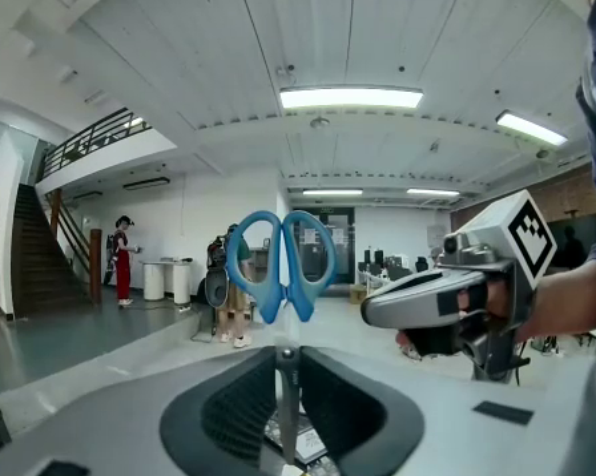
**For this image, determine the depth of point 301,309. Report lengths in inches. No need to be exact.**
The z-distance from the camera to point 301,309 is 5 in.

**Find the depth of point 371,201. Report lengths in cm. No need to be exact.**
Point 371,201 sits 481 cm from the camera.

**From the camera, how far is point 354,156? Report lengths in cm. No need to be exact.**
In this image, the depth of point 354,156 is roughly 305 cm.

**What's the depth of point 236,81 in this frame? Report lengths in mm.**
Point 236,81 is at a depth of 1575 mm.

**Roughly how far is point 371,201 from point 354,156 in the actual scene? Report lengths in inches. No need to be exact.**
The straight-line distance between point 371,201 and point 354,156 is 80 in.

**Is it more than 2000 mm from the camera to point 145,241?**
Yes.

